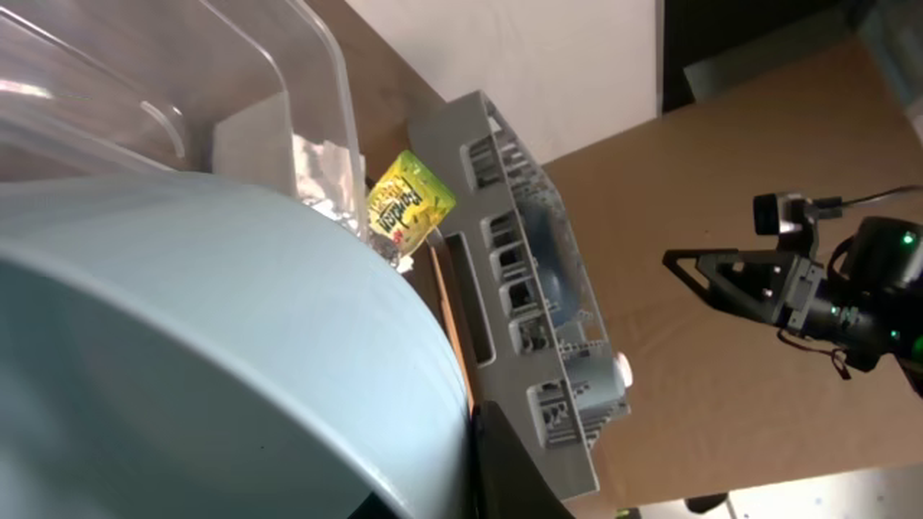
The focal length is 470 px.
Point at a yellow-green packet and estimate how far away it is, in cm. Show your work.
Location: (411, 201)
Edge pixels: (379, 180), (433, 228)
Apparent size = √((433 − 379)² + (228 − 180)²) = 72 px
True size ≈ 5.4 cm
Depth = focal length × true size ÷ apparent size = 470 × 5.4 ÷ 72 = 35.2 cm
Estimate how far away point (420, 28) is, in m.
0.613
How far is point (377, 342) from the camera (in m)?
0.076
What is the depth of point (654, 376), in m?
1.033
